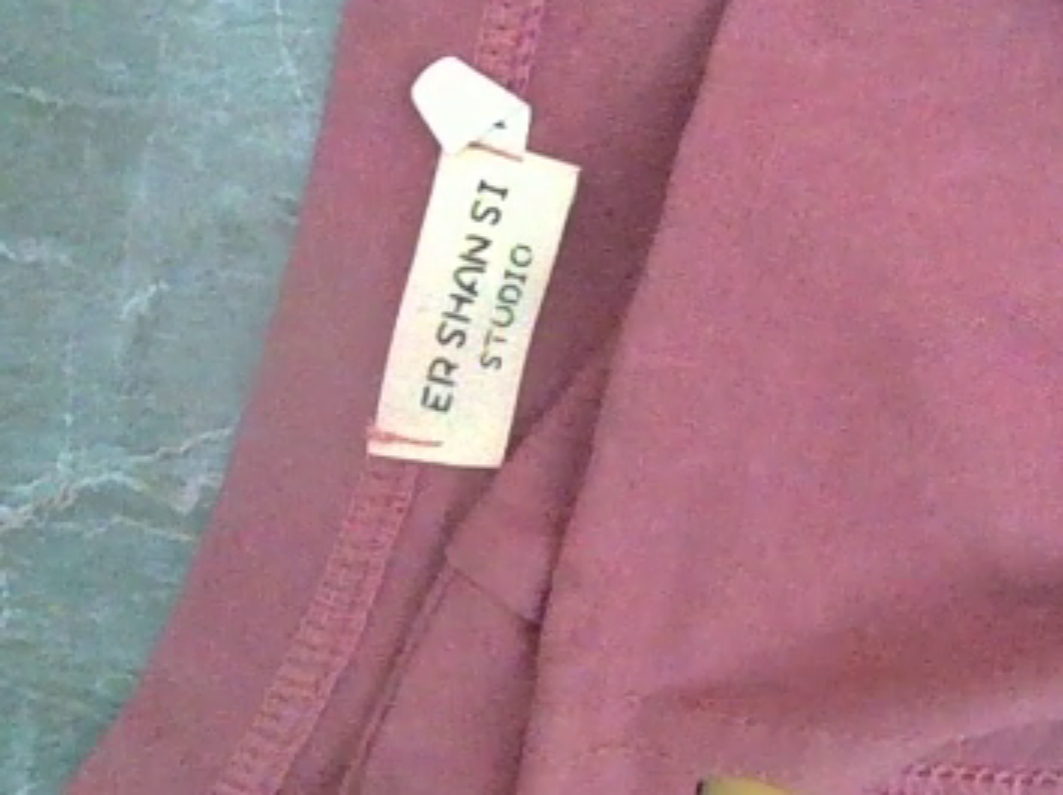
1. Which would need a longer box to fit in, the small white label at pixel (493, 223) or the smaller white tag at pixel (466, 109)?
The small white label
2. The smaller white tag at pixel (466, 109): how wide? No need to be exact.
Approx. 1 cm
